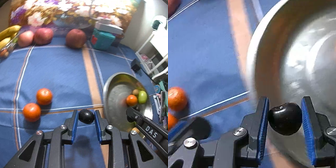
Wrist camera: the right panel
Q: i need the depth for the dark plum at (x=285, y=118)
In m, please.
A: Roughly 0.117 metres from the viewpoint.
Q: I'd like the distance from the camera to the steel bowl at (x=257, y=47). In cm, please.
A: 17.3 centimetres.
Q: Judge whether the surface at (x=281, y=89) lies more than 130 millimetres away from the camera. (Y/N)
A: Y
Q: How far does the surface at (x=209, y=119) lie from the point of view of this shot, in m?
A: The depth is 0.214 metres.
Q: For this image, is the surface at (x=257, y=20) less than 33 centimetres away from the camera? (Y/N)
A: Y
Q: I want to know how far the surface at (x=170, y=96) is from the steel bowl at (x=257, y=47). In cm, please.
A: Roughly 14.8 centimetres.
